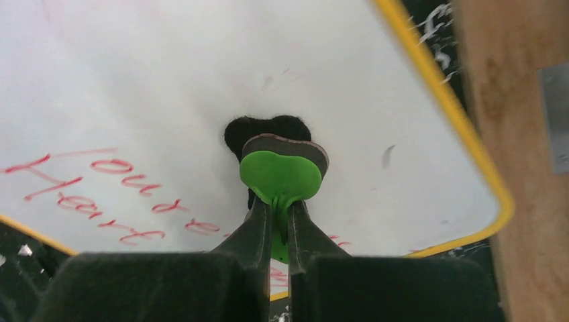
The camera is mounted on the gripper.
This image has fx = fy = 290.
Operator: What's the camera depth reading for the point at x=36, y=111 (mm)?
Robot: 137 mm
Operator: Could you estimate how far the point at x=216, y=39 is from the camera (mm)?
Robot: 105 mm
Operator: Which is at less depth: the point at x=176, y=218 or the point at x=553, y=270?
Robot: The point at x=176, y=218
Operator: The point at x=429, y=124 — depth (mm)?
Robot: 117 mm
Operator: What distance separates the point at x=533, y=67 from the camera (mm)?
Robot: 262 mm
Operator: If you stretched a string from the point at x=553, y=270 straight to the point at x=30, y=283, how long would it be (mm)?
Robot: 512 mm
